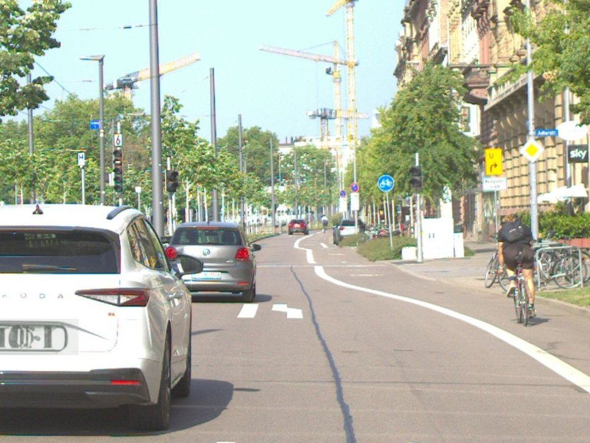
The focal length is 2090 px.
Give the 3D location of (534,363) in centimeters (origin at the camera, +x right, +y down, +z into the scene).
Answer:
(250, 147, 2192)

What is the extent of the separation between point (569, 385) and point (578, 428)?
12.8 feet

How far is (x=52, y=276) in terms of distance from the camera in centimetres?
1322

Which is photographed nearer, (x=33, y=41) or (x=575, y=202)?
(x=33, y=41)

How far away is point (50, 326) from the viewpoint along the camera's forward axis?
13.2 m

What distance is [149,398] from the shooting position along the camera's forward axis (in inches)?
522

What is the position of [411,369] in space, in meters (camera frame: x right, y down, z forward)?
(1.17, 1.47, 20.90)

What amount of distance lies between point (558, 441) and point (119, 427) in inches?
130

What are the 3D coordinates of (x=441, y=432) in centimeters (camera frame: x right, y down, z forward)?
(105, 150, 1499)

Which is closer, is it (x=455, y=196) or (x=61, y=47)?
(x=61, y=47)

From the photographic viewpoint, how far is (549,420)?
16036 mm

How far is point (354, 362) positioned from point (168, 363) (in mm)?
8370

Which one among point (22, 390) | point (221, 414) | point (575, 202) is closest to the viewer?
point (22, 390)

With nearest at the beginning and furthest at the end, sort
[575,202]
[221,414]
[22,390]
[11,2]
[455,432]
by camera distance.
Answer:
1. [22,390]
2. [455,432]
3. [221,414]
4. [11,2]
5. [575,202]

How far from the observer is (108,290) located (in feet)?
43.5

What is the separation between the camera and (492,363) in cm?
2191

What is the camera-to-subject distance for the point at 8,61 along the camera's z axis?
30.8m

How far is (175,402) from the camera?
13.8m

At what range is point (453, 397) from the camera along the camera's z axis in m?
18.0

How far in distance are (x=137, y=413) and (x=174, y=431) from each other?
65 centimetres

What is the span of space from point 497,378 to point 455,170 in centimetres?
5761

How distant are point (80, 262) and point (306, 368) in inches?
309

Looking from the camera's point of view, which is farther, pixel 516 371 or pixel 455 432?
pixel 516 371
